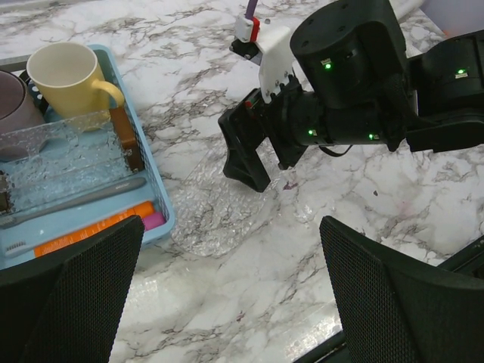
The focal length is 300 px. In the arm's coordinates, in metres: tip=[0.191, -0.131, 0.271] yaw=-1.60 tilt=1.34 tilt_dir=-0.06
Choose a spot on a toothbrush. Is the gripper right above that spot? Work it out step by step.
Toothbrush: at (131, 184)
Going straight down, the gripper lands at: (205, 290)
Error right in the picture ≈ -0.112 m
Error up in the picture ≈ 0.139 m
Picture right, in the arm's axes = (cos(yaw), sin(yaw)) = (cos(-1.60), sin(-1.60)) = (-0.029, -1.000)
Picture up, in the arm's axes = (-sin(yaw), cos(yaw)) = (1.000, -0.029)
Move = error right × picture right + error up × picture up = -0.112 × (-0.029, -1.000) + 0.139 × (1.000, -0.029) = (0.142, 0.108) m
Goal = tip + move = (0.191, -0.131) + (0.142, 0.108) = (0.333, -0.023) m
Length of the move = √(0.142² + 0.108²) = 0.178 m
Lined up (within 0.02 m)? 0.178 ≥ 0.02, so no
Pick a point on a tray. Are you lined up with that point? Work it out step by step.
Tray: at (41, 230)
Going straight down, the gripper lands at: (205, 290)
Error right in the picture ≈ -0.215 m
Error up in the picture ≈ 0.067 m
Picture right, in the arm's axes = (cos(yaw), sin(yaw)) = (cos(-1.60), sin(-1.60)) = (-0.029, -1.000)
Picture up, in the arm's axes = (-sin(yaw), cos(yaw)) = (1.000, -0.029)
Move = error right × picture right + error up × picture up = -0.215 × (-0.029, -1.000) + 0.067 × (1.000, -0.029) = (0.073, 0.213) m
Goal = tip + move = (0.191, -0.131) + (0.073, 0.213) = (0.264, 0.082) m
Length of the move = √(0.073² + 0.213²) = 0.225 m
Lined up (within 0.02 m)? 0.225 ≥ 0.02, so no
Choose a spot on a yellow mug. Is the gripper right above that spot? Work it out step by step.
Yellow mug: at (64, 71)
Going straight down, the gripper lands at: (205, 290)
Error right in the picture ≈ -0.206 m
Error up in the picture ≈ 0.257 m
Picture right, in the arm's axes = (cos(yaw), sin(yaw)) = (cos(-1.60), sin(-1.60)) = (-0.029, -1.000)
Picture up, in the arm's axes = (-sin(yaw), cos(yaw)) = (1.000, -0.029)
Move = error right × picture right + error up × picture up = -0.206 × (-0.029, -1.000) + 0.257 × (1.000, -0.029) = (0.263, 0.199) m
Goal = tip + move = (0.191, -0.131) + (0.263, 0.199) = (0.454, 0.068) m
Length of the move = √(0.263² + 0.199²) = 0.330 m
Lined up (within 0.02 m)? 0.330 ≥ 0.02, so no
